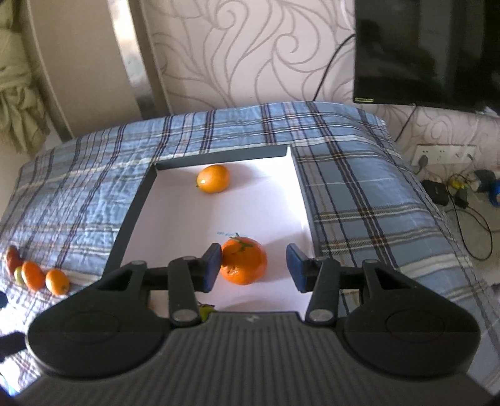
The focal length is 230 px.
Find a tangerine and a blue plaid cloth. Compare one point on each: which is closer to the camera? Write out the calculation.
Tangerine: pixel (243, 257), depth ≈ 14.3 cm
Blue plaid cloth: pixel (68, 206), depth ≈ 29.6 cm
Comparison: 14.3 < 29.6
Answer: tangerine
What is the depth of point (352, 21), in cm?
38.8
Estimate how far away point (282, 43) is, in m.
0.44
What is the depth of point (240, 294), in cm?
17.4
